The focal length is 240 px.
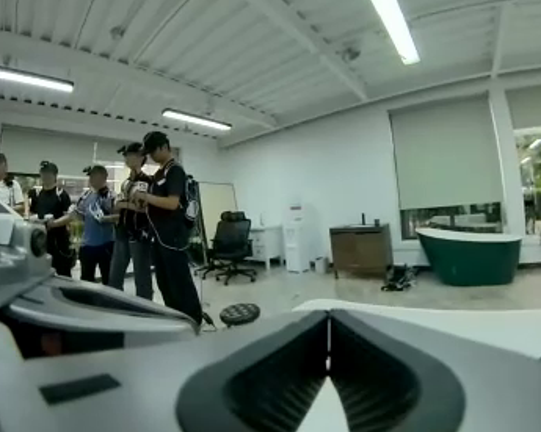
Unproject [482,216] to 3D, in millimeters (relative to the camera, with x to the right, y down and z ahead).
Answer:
(2892, 86, 2450)

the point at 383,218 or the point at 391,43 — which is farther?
the point at 383,218

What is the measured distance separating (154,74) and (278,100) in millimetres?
1895

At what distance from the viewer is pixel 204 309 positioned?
274.2 centimetres

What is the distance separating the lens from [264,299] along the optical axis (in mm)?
2877

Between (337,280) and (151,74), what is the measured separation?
12.078ft

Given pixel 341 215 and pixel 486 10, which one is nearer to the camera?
pixel 486 10

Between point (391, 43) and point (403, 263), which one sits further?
point (403, 263)

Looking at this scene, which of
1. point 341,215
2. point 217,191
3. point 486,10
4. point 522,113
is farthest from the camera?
point 217,191

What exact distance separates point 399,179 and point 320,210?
1.46 meters

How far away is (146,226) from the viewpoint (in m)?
2.06

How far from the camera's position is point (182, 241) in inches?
80.80

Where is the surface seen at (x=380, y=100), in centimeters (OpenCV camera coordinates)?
(169.5, -185.1, 320.4)

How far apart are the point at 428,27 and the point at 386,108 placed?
1580 millimetres

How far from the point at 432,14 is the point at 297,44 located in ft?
4.71

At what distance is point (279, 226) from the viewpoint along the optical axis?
463.6 centimetres

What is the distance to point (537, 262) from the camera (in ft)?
5.96

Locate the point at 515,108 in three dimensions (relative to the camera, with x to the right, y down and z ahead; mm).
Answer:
(3198, -1406, 1873)

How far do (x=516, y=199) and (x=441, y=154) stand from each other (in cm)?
124.7

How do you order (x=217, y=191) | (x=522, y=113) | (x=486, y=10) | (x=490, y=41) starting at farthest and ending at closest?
1. (x=217, y=191)
2. (x=522, y=113)
3. (x=490, y=41)
4. (x=486, y=10)

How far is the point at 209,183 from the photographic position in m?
4.95

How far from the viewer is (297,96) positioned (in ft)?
11.31

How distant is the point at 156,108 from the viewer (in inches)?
150.17
